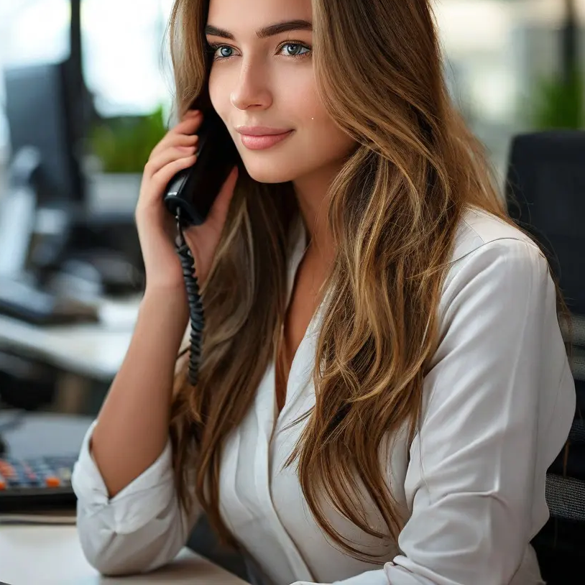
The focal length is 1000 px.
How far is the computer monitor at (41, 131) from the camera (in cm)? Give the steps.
Edges: (34, 65), (50, 201)
Actual span ≈ 36.7 cm
Apparent span = √((50 - 34)² + (201 - 65)²) = 137 px
Distance from the camera = focal length · actual span / apparent span = 1000 · 36.7 / 137 = 267.9 cm
